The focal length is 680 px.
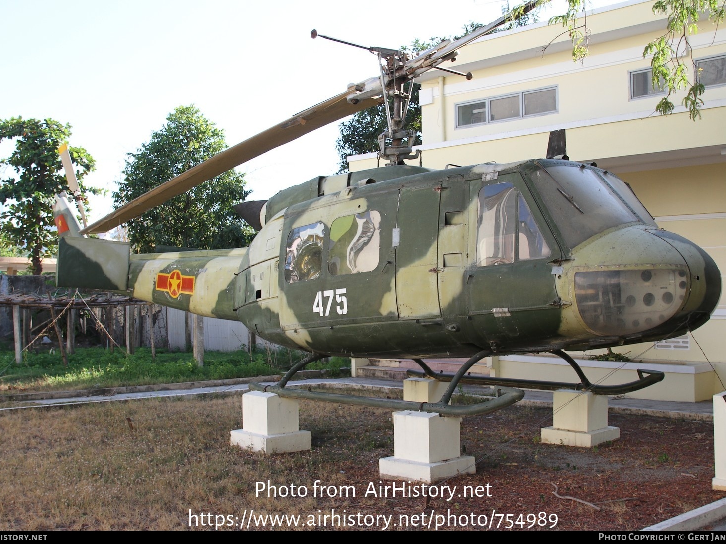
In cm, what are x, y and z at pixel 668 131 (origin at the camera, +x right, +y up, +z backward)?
(510, 235, -1135)

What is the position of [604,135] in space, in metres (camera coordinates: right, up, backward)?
(4.27, 2.42, -12.05)

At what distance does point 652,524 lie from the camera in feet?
17.1

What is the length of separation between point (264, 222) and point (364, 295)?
268 centimetres

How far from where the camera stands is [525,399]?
1222 centimetres

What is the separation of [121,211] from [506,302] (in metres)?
5.87

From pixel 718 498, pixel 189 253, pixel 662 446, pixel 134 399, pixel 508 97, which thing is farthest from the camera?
pixel 508 97

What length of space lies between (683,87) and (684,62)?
1.57ft

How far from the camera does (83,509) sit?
610 centimetres

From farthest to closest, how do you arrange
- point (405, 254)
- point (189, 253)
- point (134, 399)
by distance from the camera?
1. point (134, 399)
2. point (189, 253)
3. point (405, 254)

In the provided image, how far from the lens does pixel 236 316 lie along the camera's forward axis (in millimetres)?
9457

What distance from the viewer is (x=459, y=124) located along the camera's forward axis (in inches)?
642

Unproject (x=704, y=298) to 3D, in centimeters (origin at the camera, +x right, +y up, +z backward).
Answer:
(292, -23, -580)

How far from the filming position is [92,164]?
2457cm

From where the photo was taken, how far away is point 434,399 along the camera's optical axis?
9.62m

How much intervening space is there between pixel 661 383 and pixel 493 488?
644 centimetres

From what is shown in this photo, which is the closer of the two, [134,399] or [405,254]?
[405,254]

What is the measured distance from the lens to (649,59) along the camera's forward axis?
44.6 ft

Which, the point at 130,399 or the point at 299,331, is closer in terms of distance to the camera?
the point at 299,331

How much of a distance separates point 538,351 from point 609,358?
6.05m

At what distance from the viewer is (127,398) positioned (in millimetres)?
13218

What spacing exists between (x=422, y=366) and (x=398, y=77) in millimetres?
4155

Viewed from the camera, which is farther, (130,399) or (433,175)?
(130,399)
